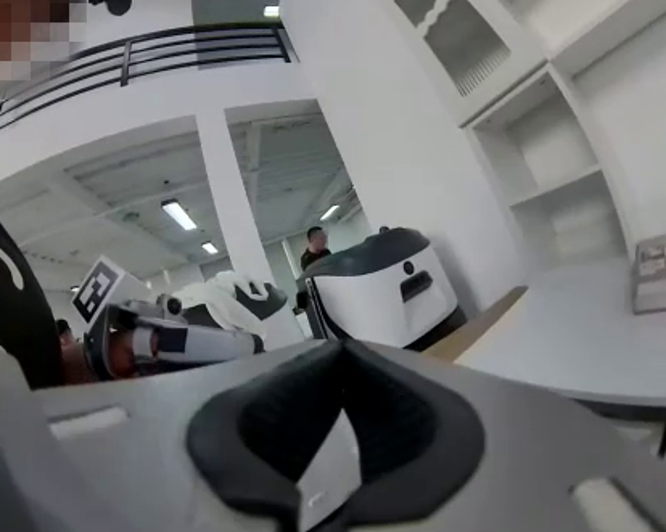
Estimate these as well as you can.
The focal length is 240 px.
Is pixel (168, 208) farther from the camera than pixel (538, 190), or is it the other way around? pixel (168, 208)
Camera-to-pixel (378, 304) range, in meters? 0.875
Depth check: which is nearer the camera, pixel (393, 73) or pixel (481, 359)? pixel (481, 359)
Report the depth value at pixel (417, 114). I need it in meters. 0.992
depth of pixel (234, 166)
I need it in meters. 1.507
Give an estimate of the distance between pixel (234, 166) and pixel (538, 190). I need it in meters. 1.663
Could you work out the distance between pixel (393, 73) and pixel (417, 114), in meters? 0.288
